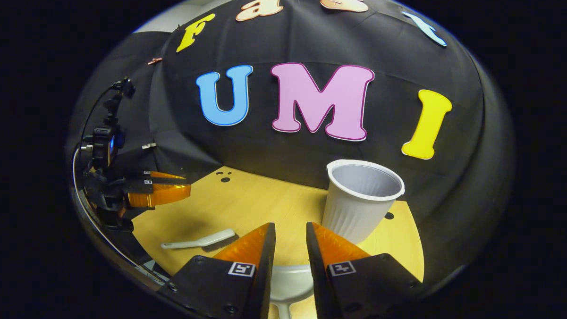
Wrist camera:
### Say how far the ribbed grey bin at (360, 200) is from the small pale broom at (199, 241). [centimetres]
43.4 cm

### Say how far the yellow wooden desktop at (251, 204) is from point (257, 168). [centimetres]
24.2 cm

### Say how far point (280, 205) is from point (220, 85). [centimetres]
62.0 cm

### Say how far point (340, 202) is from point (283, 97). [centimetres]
42.2 cm

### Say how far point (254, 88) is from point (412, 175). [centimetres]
77.1 cm

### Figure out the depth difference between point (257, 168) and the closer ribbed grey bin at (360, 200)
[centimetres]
48.7 cm

